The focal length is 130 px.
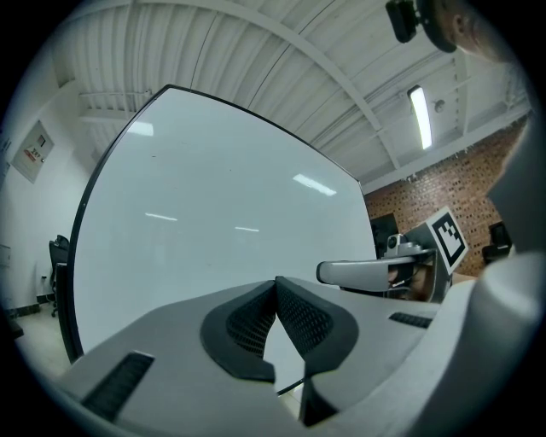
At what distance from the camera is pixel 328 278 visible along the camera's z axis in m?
0.131

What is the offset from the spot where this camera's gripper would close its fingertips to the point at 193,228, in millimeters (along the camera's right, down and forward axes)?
(-147, -35, 92)

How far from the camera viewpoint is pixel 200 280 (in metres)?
0.181

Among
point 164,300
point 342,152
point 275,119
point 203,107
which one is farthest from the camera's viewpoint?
point 342,152

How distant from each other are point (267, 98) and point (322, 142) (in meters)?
0.937

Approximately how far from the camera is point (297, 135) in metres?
1.512

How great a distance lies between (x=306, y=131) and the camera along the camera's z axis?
1436 millimetres

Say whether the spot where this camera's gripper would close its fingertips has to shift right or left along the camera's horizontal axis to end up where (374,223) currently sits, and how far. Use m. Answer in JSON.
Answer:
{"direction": "right", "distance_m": 1.501}

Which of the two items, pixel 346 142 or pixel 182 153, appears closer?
pixel 182 153

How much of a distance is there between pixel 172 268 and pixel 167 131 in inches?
11.34

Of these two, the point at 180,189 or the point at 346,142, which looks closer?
the point at 180,189

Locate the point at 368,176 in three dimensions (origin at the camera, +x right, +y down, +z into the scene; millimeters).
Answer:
(1875, -821, 2140)

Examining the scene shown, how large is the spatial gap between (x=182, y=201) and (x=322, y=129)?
5.889 ft

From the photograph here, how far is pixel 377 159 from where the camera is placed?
1751mm

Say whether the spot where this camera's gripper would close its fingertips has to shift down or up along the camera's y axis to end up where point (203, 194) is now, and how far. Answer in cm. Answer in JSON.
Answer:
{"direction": "up", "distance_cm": 9.8}

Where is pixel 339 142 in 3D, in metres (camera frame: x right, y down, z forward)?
(0.936, -1.073, 1.554)

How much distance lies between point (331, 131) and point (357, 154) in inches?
28.09

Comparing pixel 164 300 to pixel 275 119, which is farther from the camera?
pixel 275 119

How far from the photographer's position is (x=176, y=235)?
0.185 meters

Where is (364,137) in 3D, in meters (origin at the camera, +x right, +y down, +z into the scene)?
(1.270, -1.119, 1.409)

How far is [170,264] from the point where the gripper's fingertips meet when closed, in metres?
0.186

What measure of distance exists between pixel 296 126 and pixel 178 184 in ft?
5.429

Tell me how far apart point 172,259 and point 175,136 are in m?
0.256

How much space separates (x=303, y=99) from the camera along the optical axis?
1043mm

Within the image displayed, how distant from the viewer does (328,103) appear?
3.459 feet

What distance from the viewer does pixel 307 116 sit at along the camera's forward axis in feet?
4.060

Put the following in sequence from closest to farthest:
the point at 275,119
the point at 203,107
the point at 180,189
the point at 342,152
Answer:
1. the point at 180,189
2. the point at 203,107
3. the point at 275,119
4. the point at 342,152
